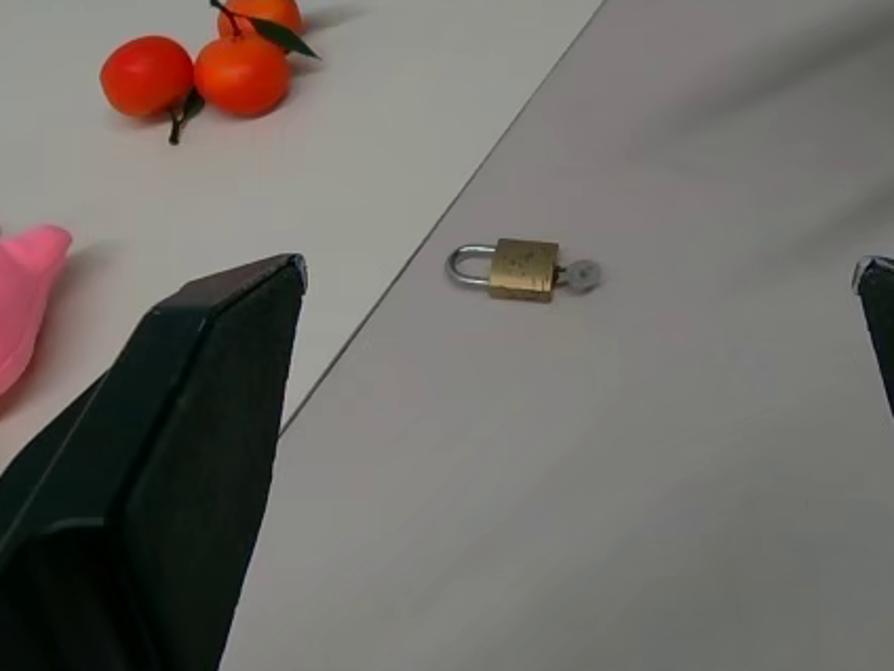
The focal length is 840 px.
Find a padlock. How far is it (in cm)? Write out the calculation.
Location: (523, 266)
Endpoints: (447, 264), (599, 275)
Apparent size = √((599 - 447)² + (275 - 264)²) = 152 px
True size ≈ 5.7 cm
Distance from the camera = focal length · true size / apparent size = 840 · 5.7 / 152 = 31.5 cm
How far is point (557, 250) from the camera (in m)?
0.305
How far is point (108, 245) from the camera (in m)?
0.334
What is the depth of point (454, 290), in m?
0.303
